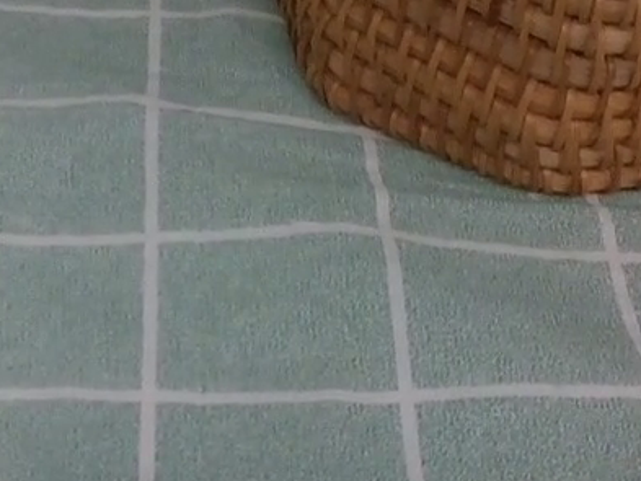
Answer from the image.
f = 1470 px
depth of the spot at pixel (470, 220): 30.8 cm
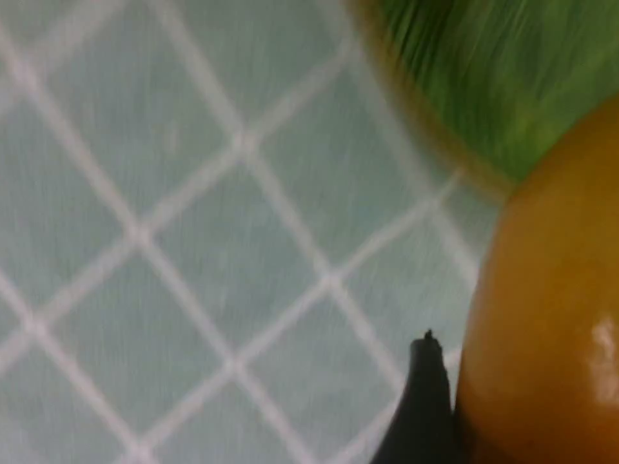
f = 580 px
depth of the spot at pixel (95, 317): 17.5 cm
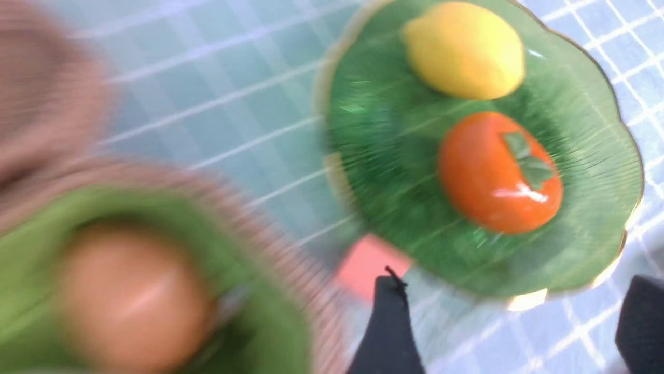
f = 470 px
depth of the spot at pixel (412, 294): 34.3 cm
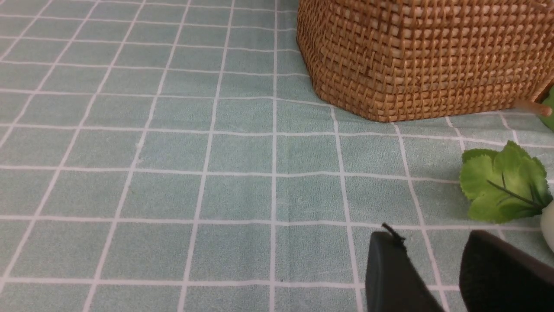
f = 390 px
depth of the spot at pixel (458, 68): 28.7 cm
